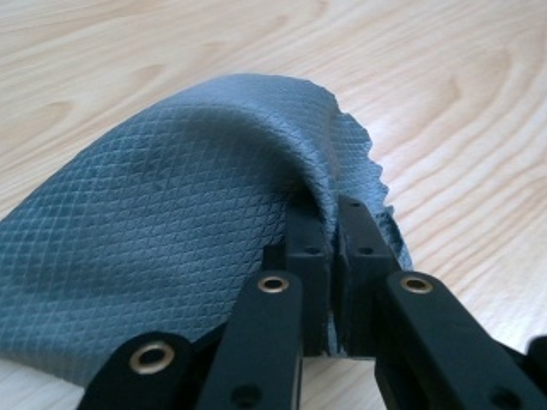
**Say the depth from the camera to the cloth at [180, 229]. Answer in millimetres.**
108

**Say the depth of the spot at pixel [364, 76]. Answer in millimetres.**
205

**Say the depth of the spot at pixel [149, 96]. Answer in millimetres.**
188

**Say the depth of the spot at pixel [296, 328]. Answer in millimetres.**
60

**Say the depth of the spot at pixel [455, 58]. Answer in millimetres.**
219

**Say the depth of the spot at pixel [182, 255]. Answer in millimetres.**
110

